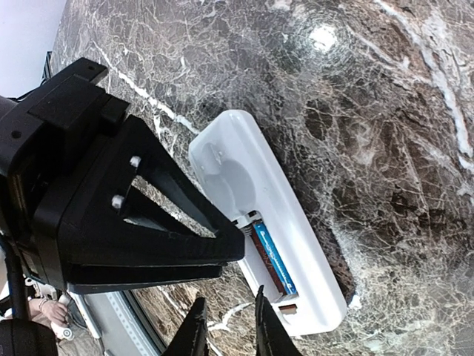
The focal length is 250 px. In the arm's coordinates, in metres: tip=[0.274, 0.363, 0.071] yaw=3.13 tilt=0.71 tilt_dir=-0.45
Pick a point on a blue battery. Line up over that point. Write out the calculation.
Blue battery: pixel (264, 235)
Where the gripper would land: (277, 269)
Gap right in the image ~ -0.008 m
Gap up in the image ~ 0.018 m
Image right, in the arm's axes = (cos(yaw), sin(yaw)) = (cos(3.13), sin(3.13)) = (-1.000, 0.012)
Image up, in the arm's axes = (-sin(yaw), cos(yaw)) = (-0.012, -1.000)
Move = gap right * image right + gap up * image up = -0.008 * (-1.000, 0.012) + 0.018 * (-0.012, -1.000) = (0.008, -0.018) m
Goal = tip + move = (0.274, 0.363) + (0.008, -0.018) = (0.282, 0.345) m
Distance to move = sqrt(0.008**2 + (-0.018)**2) = 0.01970 m
Lined up to begin with (within 0.02 m)? 0.01970 < 0.02, so yes
